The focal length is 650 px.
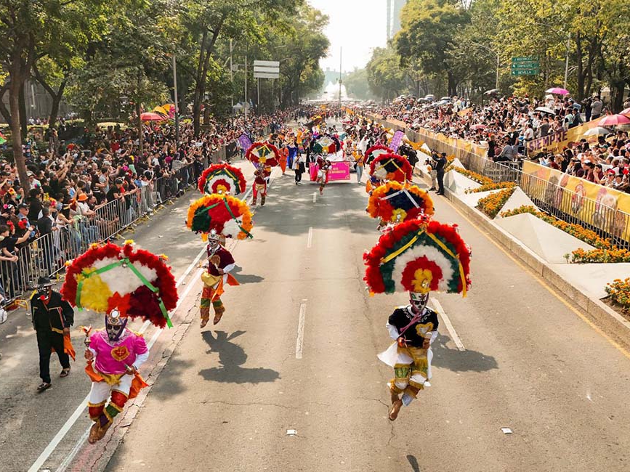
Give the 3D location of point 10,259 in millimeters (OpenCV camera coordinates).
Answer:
(-6056, 470, 12906)

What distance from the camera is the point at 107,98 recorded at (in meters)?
27.3

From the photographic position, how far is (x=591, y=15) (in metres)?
34.4

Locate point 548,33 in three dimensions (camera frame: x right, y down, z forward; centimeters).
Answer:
(1449, -1257, 4070)

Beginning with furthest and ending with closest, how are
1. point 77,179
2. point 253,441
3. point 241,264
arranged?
point 77,179 > point 241,264 > point 253,441

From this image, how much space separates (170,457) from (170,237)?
1282 cm

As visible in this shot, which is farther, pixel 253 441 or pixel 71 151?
pixel 71 151

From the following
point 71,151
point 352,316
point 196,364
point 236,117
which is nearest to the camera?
point 196,364

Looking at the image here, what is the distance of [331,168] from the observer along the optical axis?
32.2 meters

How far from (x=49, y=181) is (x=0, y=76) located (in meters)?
18.9

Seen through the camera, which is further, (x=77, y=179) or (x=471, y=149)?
(x=471, y=149)

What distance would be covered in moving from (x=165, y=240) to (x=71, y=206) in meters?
3.42

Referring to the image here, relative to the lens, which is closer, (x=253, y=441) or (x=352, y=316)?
(x=253, y=441)

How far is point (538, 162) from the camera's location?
1056 inches

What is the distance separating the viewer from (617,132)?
26.6 m

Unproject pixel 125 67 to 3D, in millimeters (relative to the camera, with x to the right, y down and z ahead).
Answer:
(-8268, -7364, 28342)

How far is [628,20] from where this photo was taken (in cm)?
3256

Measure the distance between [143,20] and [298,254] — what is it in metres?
18.1

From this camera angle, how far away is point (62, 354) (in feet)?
32.5

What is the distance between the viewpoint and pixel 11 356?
10832 mm

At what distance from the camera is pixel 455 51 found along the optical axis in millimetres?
70997

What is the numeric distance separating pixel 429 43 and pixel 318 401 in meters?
73.6

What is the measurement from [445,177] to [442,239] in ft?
68.8
